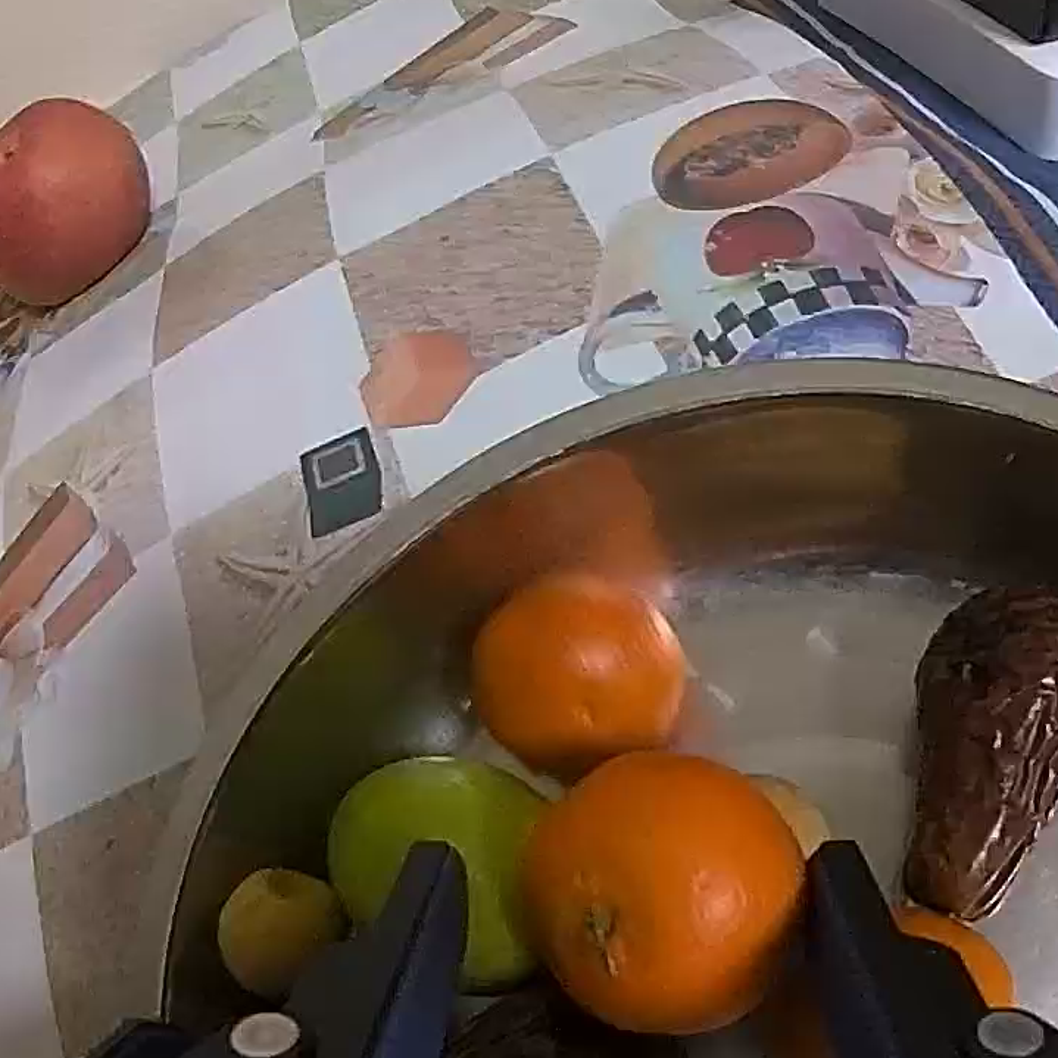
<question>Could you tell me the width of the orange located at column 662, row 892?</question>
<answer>0.036m</answer>
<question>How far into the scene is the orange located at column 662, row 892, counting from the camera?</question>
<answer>0.107m</answer>
